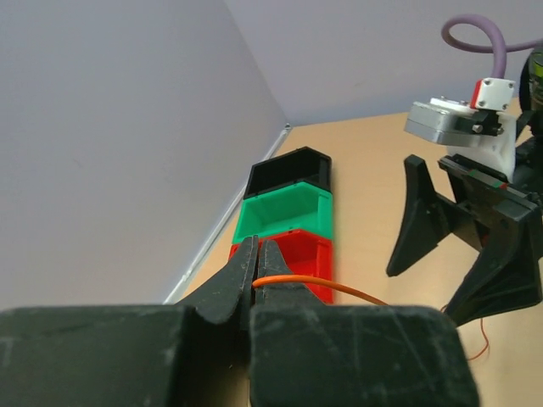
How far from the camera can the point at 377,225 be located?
0.59 meters

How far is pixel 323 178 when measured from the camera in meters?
0.69

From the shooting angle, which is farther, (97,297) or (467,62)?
(467,62)

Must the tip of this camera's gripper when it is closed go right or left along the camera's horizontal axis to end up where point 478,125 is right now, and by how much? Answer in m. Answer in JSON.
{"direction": "right", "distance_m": 0.142}

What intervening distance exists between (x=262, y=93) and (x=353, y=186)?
0.42m

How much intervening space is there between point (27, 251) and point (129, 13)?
18.47 inches

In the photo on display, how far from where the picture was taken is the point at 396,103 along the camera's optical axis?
810 millimetres

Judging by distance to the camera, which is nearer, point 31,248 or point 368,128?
point 31,248

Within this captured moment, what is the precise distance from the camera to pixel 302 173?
2.531 feet

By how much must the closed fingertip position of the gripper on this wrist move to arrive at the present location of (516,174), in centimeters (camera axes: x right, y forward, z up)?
(18.7, 9.7, 4.2)

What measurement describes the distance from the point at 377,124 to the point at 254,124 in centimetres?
32.5

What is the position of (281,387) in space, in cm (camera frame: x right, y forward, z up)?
(0.1, 2.9, -1.6)

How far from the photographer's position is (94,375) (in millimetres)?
30

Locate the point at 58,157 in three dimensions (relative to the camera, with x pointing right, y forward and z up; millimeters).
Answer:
(-361, 552, 86)

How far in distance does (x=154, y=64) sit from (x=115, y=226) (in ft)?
1.11

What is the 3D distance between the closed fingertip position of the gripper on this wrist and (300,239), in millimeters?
429

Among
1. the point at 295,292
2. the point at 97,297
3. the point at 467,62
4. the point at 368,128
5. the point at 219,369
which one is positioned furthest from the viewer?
the point at 368,128

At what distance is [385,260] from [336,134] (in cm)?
42.4

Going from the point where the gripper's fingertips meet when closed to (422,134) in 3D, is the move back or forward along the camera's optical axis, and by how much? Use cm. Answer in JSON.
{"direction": "forward", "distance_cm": 9.3}

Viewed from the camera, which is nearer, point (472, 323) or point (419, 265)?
point (472, 323)

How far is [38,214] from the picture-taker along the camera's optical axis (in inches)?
21.02

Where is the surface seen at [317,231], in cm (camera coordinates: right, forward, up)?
(7.7, 58.3, -4.0)

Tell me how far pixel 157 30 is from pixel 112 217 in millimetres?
390

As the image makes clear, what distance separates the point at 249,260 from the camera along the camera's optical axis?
112 millimetres

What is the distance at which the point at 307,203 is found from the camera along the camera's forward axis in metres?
0.68

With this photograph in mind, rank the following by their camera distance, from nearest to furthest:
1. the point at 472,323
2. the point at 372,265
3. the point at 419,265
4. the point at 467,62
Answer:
the point at 472,323 < the point at 419,265 < the point at 372,265 < the point at 467,62

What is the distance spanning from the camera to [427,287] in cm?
47.4
